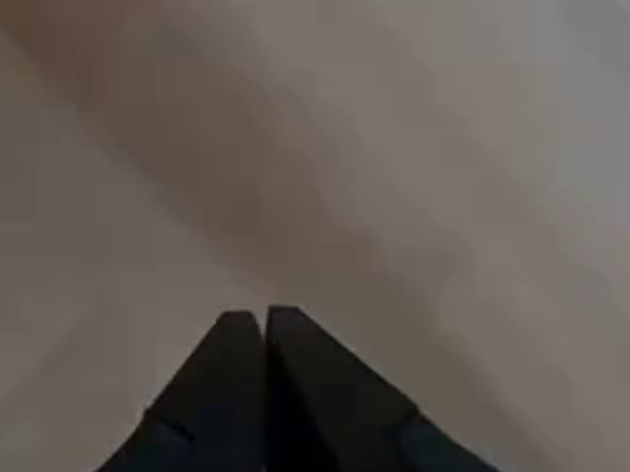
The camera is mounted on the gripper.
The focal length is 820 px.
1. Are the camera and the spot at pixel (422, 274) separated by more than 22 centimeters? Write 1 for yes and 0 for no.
0
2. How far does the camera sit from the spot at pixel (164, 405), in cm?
Roughly 7.5 centimeters
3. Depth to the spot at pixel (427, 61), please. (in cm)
Roughly 16.3 centimeters
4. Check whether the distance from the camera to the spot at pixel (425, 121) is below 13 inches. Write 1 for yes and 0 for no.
1
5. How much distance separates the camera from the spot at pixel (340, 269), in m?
Roughly 0.163 meters
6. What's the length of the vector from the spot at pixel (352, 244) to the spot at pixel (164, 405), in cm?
Roughly 9.2 centimeters
